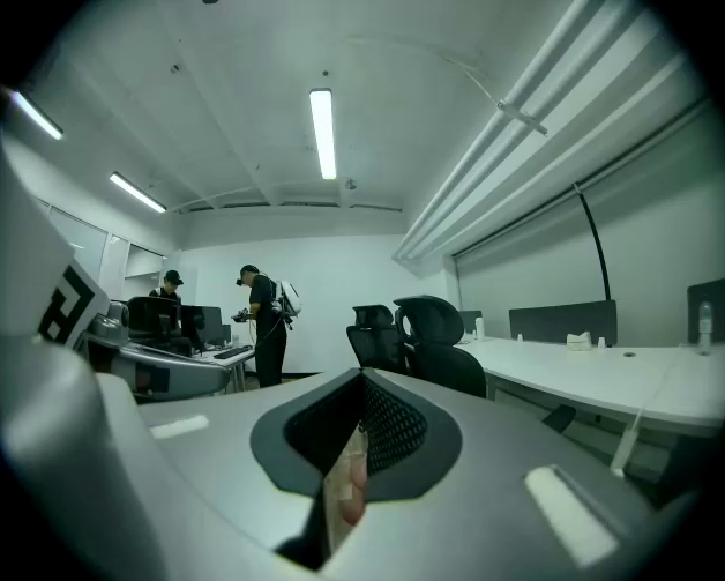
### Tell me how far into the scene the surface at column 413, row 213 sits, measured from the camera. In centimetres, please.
around 279.5 cm

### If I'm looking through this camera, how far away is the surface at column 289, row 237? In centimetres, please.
around 284.1 cm

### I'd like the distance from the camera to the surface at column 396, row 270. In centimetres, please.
around 292.3 cm

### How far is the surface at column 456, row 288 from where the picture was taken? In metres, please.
around 2.178 m

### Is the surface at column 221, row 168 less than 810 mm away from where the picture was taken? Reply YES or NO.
NO

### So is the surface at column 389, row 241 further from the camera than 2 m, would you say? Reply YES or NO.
YES

